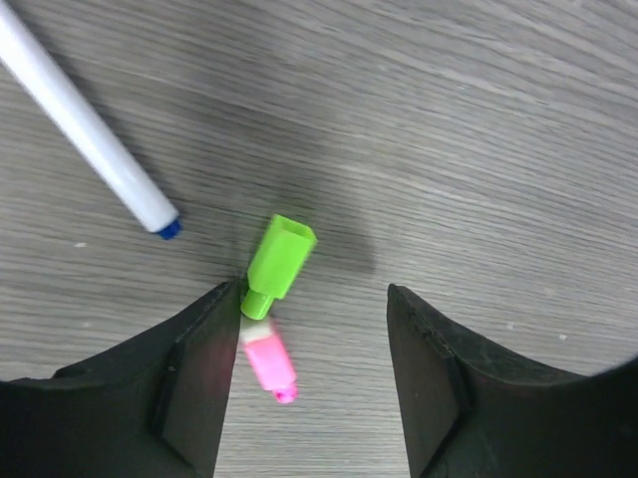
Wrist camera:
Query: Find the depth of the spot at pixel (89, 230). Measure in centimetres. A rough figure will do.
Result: Approximately 13 cm
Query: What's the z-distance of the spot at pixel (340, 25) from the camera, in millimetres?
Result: Approximately 119 mm
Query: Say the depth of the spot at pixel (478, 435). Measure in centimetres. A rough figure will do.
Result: Approximately 6 cm
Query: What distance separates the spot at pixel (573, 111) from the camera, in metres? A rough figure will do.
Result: Approximately 0.15 m
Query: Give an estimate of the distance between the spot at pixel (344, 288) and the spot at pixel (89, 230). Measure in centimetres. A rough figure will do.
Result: Approximately 9 cm
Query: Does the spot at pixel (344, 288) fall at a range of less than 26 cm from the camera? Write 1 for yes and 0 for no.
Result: 1
